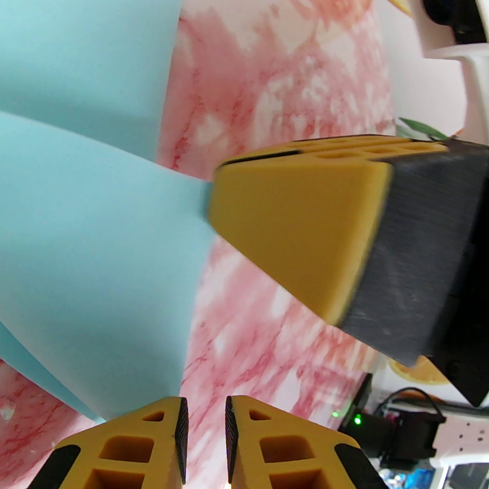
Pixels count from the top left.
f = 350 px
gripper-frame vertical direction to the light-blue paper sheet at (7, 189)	up
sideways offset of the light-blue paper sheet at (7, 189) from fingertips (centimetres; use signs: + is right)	-3.8
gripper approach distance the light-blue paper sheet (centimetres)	0.5
